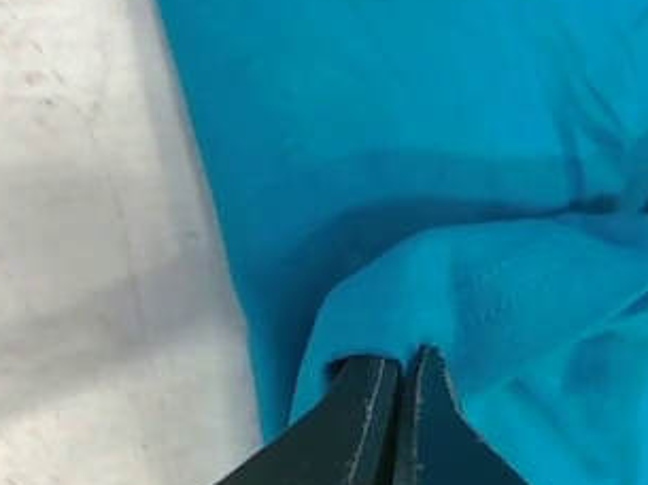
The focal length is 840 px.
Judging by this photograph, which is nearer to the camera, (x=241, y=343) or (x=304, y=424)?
(x=304, y=424)

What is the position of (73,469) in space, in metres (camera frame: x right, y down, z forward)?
(-0.049, 0.045, 0.170)

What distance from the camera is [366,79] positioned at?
170 mm

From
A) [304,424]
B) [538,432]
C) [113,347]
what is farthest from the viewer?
[538,432]

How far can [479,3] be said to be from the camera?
17.6 cm

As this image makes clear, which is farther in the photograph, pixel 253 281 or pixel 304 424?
pixel 253 281

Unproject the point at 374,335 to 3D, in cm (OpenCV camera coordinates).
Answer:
(0.9, 1.7, 15.0)

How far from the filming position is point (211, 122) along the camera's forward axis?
0.158m

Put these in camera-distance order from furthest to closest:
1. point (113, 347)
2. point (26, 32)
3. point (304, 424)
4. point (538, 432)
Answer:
point (538, 432)
point (113, 347)
point (26, 32)
point (304, 424)

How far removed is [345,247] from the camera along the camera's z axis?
6.99 inches

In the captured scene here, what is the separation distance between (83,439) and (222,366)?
0.030 meters

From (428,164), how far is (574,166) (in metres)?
0.042

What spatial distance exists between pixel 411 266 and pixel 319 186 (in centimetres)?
2.5

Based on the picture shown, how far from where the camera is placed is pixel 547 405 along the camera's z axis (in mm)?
205

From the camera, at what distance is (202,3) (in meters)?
0.152

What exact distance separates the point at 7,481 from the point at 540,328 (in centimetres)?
10.9

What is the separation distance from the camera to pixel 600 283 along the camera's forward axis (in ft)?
0.581

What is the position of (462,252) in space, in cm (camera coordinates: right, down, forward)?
(2.9, 0.2, 17.4)

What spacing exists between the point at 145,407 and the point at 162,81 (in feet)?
0.212

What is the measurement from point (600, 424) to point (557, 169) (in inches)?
2.74

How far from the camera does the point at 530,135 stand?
19.0cm

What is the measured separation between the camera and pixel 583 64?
19.2 centimetres

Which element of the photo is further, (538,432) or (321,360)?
(538,432)
